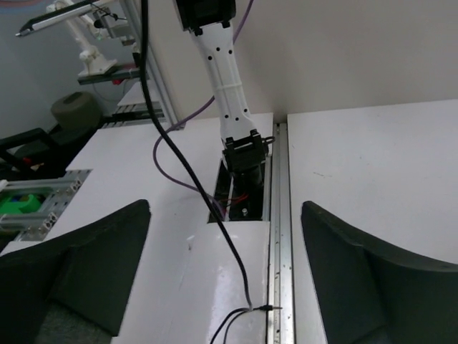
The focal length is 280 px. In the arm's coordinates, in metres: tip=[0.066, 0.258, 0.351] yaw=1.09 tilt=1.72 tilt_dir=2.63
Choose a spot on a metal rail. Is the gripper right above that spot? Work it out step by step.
Metal rail: at (279, 236)
Where the gripper would land: below the image
Error right in the image ≈ 0.026 m
Error up in the image ≈ 0.213 m
Image right, in the arm's axes = (cos(yaw), sin(yaw)) = (cos(1.09), sin(1.09)) = (0.462, 0.887)
Image up, in the arm's axes = (-sin(yaw), cos(yaw)) = (-0.887, 0.462)
Move = error right * image right + error up * image up = 0.026 * (0.462, 0.887) + 0.213 * (-0.887, 0.462) = (-0.177, 0.121) m
Target = tip + move = (0.066, 0.258) + (-0.177, 0.121) = (-0.111, 0.379) m
Length of the move = sqrt((-0.177)^2 + 0.121^2) = 0.214 m
Lined up (within 0.02 m)? 0.214 >= 0.02, so no
